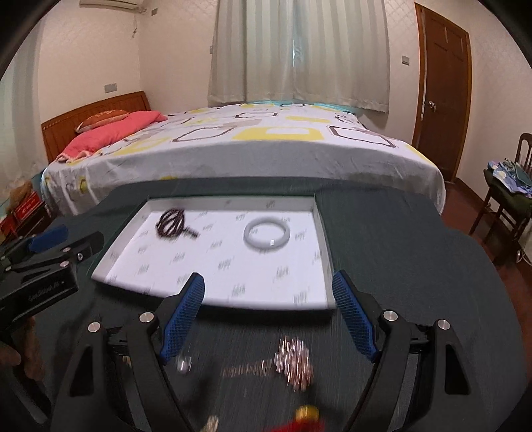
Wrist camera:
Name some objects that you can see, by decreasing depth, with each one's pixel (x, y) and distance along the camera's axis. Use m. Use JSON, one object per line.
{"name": "bed", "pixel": [259, 139], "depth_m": 0.502}
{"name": "dark brown bead bracelet", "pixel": [171, 224], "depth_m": 0.326}
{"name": "small silver ring", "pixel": [273, 244], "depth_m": 0.283}
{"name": "white shallow box", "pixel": [297, 275], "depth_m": 0.243}

